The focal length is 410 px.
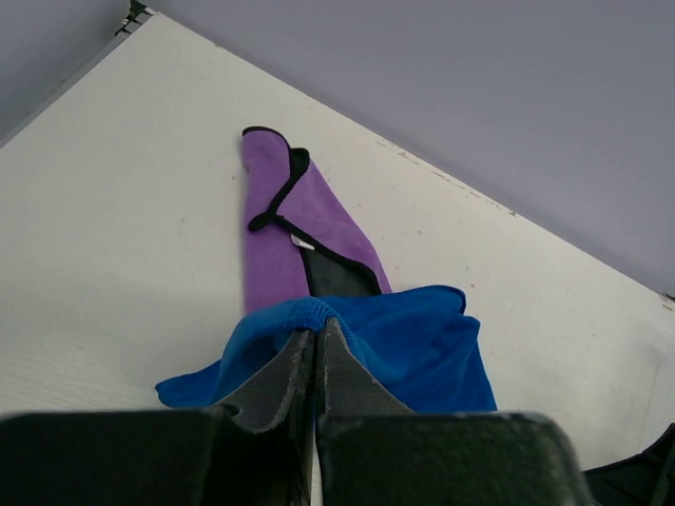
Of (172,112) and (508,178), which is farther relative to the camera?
(508,178)

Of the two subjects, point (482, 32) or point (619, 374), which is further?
point (619, 374)

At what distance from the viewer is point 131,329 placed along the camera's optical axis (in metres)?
0.366

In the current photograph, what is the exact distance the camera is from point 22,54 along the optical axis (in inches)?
16.59

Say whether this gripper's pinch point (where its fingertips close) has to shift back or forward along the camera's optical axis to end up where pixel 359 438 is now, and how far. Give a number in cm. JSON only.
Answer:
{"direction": "back", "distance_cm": 11.6}

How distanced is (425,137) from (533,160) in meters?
0.182

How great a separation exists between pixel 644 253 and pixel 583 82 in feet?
1.346

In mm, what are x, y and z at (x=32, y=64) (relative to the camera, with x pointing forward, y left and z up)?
(439, 337, 207)

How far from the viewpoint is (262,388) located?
85 millimetres

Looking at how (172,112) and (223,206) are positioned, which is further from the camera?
(172,112)

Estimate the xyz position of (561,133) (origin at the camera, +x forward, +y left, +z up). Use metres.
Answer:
(0.628, -0.335, 0.190)

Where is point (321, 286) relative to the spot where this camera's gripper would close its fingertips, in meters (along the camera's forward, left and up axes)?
(0.326, 0.018, -0.010)

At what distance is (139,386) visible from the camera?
0.347 metres

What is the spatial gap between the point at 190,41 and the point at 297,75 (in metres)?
0.159

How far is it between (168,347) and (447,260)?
0.390 meters

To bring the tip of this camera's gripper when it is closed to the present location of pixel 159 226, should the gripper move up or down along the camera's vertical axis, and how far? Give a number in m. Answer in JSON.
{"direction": "up", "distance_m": 0.056}

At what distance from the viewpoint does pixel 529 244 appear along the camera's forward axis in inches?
28.09

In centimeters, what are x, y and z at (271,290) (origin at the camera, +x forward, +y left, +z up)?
(44.1, 7.8, -3.6)

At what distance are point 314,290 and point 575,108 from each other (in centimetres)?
46.7

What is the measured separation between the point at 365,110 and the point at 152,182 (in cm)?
35.8

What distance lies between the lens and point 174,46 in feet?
1.847

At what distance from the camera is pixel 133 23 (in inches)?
22.23

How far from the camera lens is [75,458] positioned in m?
0.031

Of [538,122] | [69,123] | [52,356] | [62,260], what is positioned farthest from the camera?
[538,122]

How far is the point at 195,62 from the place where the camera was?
0.567m

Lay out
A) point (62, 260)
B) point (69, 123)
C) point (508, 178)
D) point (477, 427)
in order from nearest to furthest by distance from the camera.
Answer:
1. point (477, 427)
2. point (62, 260)
3. point (69, 123)
4. point (508, 178)

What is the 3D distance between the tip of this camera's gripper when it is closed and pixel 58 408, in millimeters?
287
